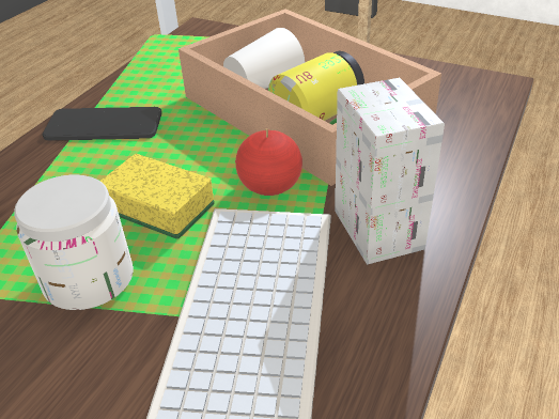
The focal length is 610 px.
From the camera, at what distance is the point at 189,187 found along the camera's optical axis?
0.679 m

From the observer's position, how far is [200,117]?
0.866m

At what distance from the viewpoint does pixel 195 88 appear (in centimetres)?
87.8

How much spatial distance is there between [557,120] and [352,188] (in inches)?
89.08

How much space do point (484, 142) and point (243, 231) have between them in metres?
0.355

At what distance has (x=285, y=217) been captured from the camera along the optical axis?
2.184ft

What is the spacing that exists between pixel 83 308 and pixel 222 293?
0.434ft

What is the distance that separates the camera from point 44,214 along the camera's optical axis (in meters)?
0.549

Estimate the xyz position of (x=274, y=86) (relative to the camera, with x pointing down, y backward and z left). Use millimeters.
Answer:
(-159, -795, 7)

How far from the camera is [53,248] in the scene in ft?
1.778

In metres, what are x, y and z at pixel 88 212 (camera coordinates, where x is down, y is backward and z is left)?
(0.002, -0.548, 0.167)

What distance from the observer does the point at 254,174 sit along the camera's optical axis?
0.682 metres

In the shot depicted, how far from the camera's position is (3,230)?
695 mm

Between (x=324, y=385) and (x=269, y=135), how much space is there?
29.5cm

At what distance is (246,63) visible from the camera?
845 mm

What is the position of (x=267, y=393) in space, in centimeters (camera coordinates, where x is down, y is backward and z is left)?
(15.0, -49.7, 0.9)

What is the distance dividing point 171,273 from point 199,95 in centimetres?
33.4
